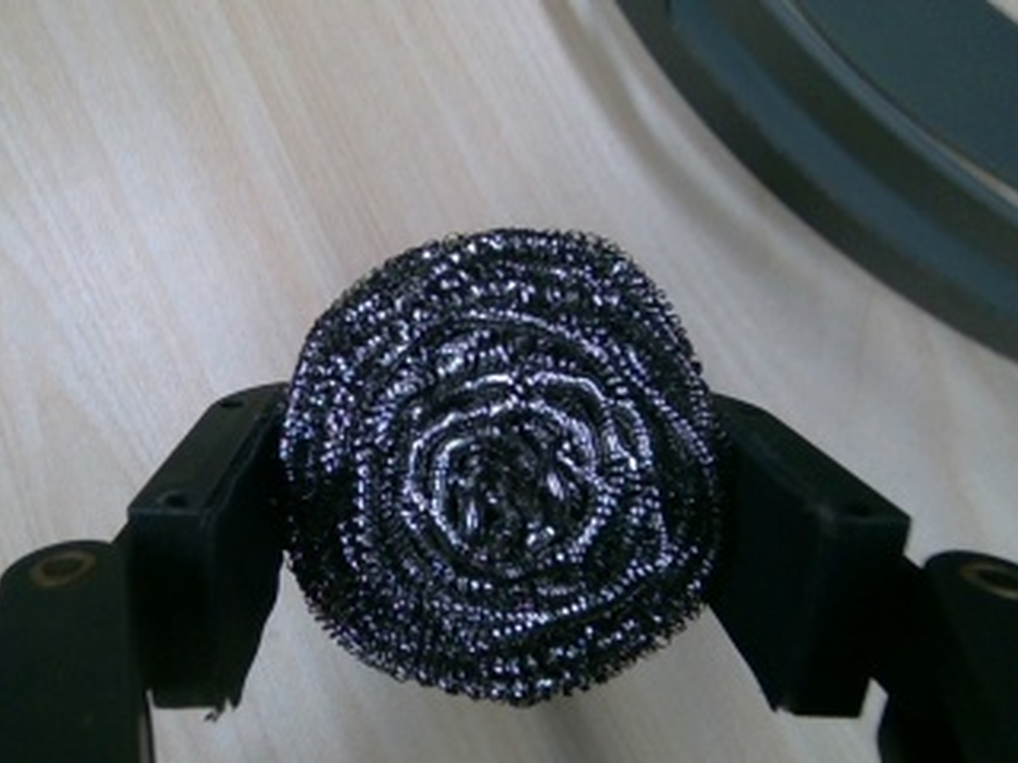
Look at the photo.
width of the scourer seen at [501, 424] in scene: 4.5 centimetres.
